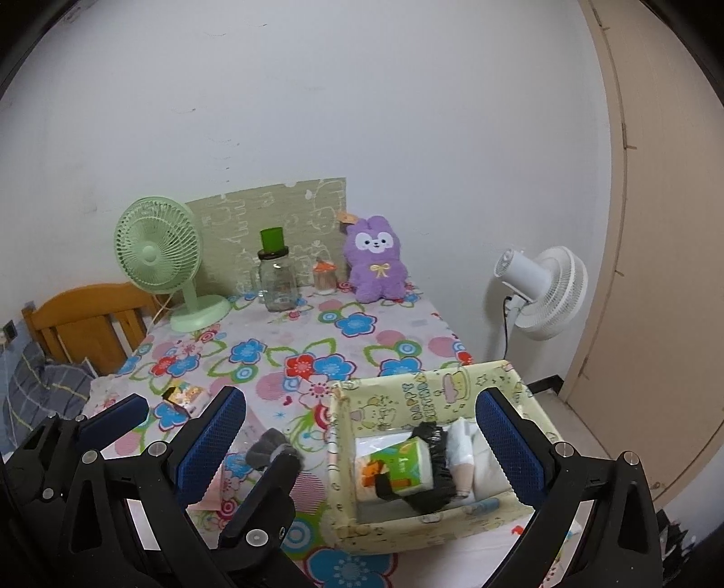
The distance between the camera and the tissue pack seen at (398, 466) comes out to 222 mm.
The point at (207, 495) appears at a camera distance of 228 mm.
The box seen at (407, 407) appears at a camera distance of 281 mm.
